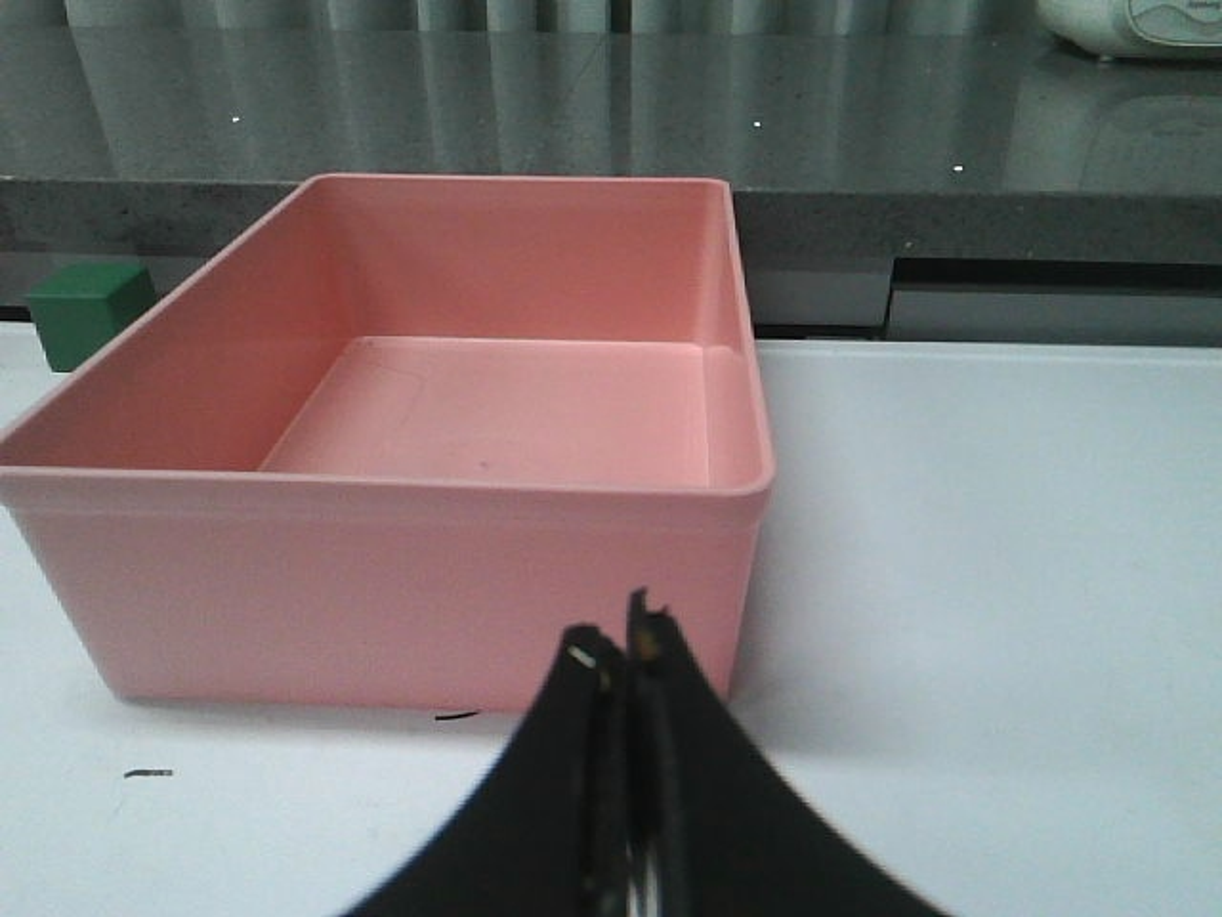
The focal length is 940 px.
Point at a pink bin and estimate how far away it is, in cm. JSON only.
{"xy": [440, 415], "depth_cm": 50.3}
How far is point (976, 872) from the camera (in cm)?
27.7
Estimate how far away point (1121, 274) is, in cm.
57.8
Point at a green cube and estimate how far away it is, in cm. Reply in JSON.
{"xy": [83, 304], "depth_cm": 53.6}
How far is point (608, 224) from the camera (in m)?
0.542
